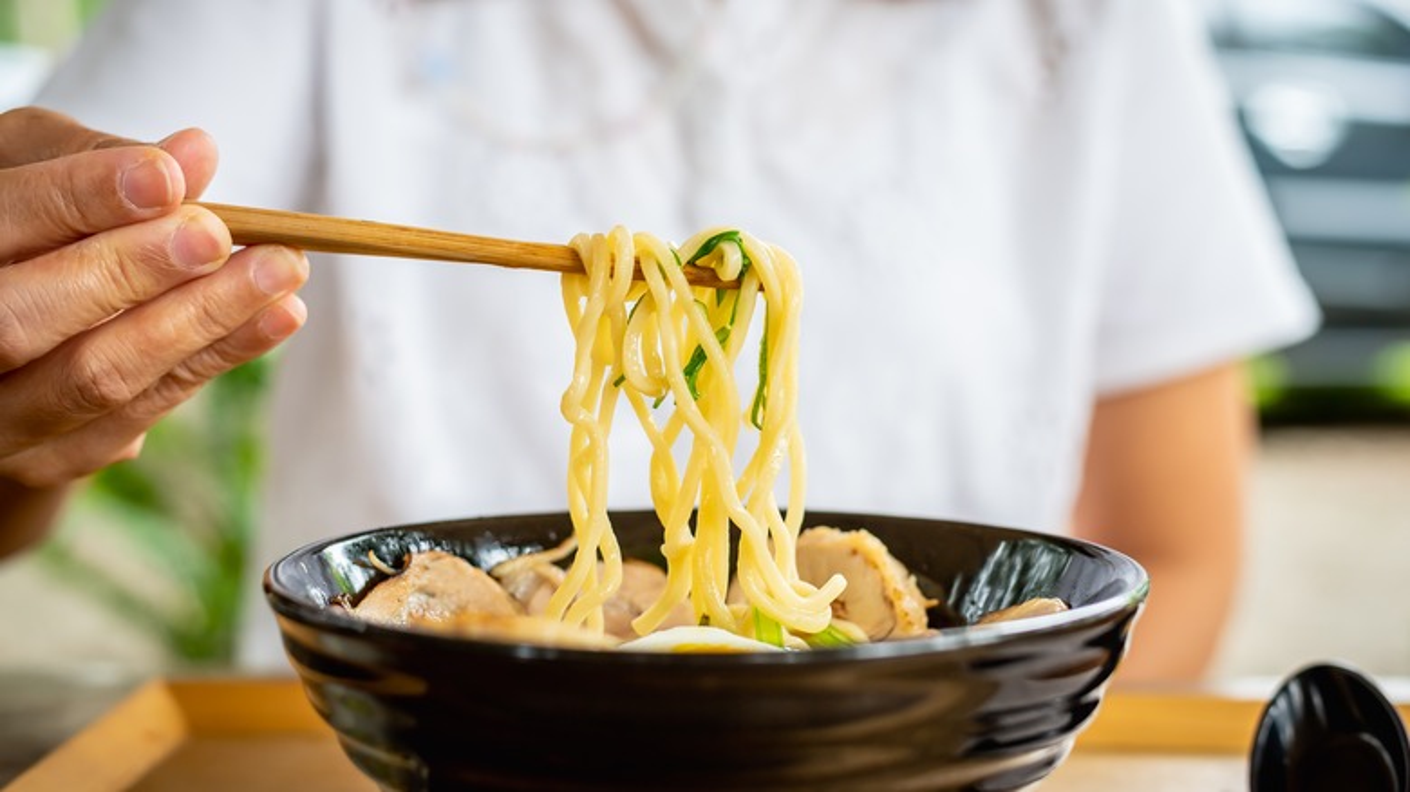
nearest to cam (the bowl rim|the wooden chopstick at pixel (407,241)):
bowl rim
distance camera to the green onion at pixel (761,382) (centimetres):
54.7
extra depth of the spot at (373,170) over the spot at (29,313) (centimetres):
29.7
